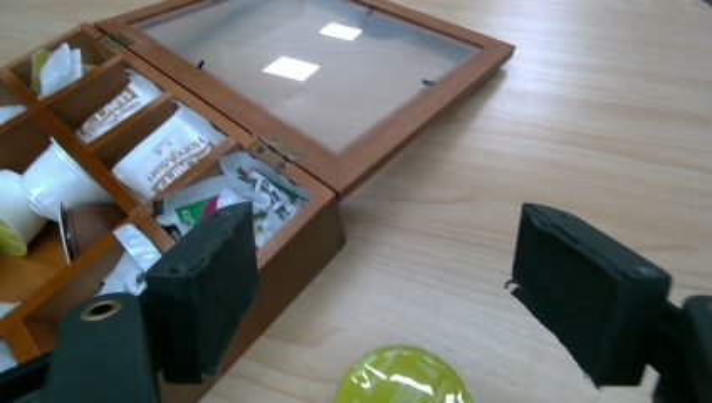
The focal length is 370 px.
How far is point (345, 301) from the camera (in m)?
0.19
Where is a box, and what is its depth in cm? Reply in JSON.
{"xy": [323, 116], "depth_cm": 26.7}
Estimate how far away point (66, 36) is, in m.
0.27
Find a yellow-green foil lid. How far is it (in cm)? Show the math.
Pixel: (402, 373)
Edges: (346, 374), (455, 374)
Span in pixels = 455 - 346 = 109 px
Physical span ≈ 4.1 cm
Depth = focal length · physical span / span in pixels = 370 · 4.1 / 109 = 13.9 cm
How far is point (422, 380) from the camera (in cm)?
13.6
